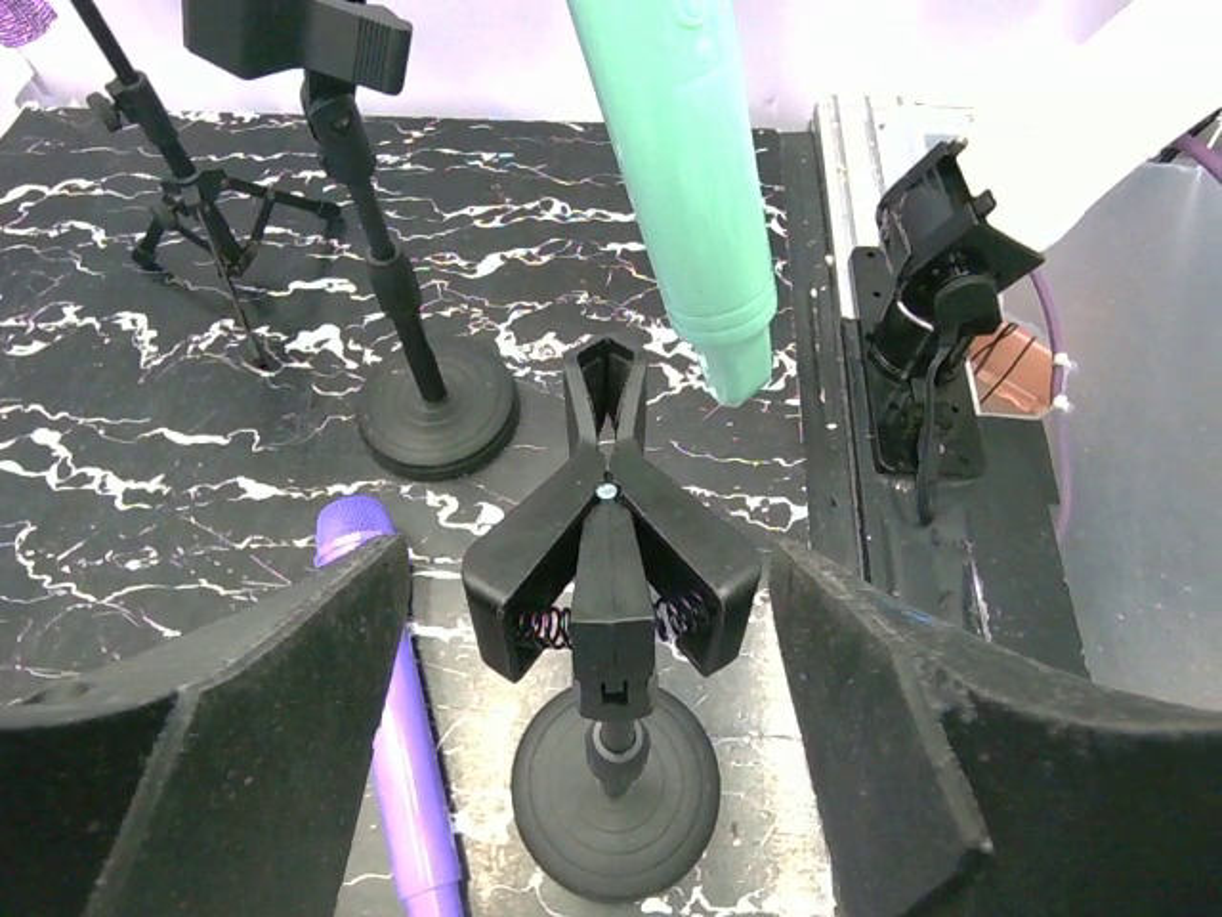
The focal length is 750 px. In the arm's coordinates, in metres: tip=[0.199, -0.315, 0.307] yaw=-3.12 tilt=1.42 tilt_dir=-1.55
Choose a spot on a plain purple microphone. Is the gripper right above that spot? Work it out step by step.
Plain purple microphone: pixel (409, 788)
Spot straight below the gripper: (587, 556)
Gap right in the picture ≈ -0.095 m
Gap up in the picture ≈ -0.007 m
Picture right, in the arm's axes = (cos(yaw), sin(yaw)) = (cos(-3.12), sin(-3.12)) = (-1.000, -0.022)
Picture up, in the arm's axes = (-sin(yaw), cos(yaw)) = (0.022, -1.000)
Move = gap right * picture right + gap up * picture up = -0.095 * (-1.000, -0.022) + (-0.007) * (0.022, -1.000) = (0.095, 0.009) m
New position = tip + move = (0.199, -0.315) + (0.095, 0.009) = (0.294, -0.306) m
Length of the move = sqrt(0.095^2 + 0.009^2) = 0.095 m
Lined up (within 0.02 m)? 0.095 >= 0.02, so no
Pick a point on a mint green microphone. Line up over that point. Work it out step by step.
Mint green microphone: pixel (663, 65)
Spot straight below the gripper: (587, 556)
Gap right in the picture ≈ 0.016 m
Gap up in the picture ≈ 0.088 m
Picture right, in the arm's axes = (cos(yaw), sin(yaw)) = (cos(-3.12), sin(-3.12)) = (-1.000, -0.022)
Picture up, in the arm's axes = (-sin(yaw), cos(yaw)) = (0.022, -1.000)
Move = gap right * picture right + gap up * picture up = 0.016 * (-1.000, -0.022) + 0.088 * (0.022, -1.000) = (-0.014, -0.088) m
New position = tip + move = (0.199, -0.315) + (-0.014, -0.088) = (0.185, -0.403) m
Length of the move = sqrt((-0.014)^2 + (-0.088)^2) = 0.089 m
Lined up already (within 0.02 m)? 0.089 >= 0.02, so no
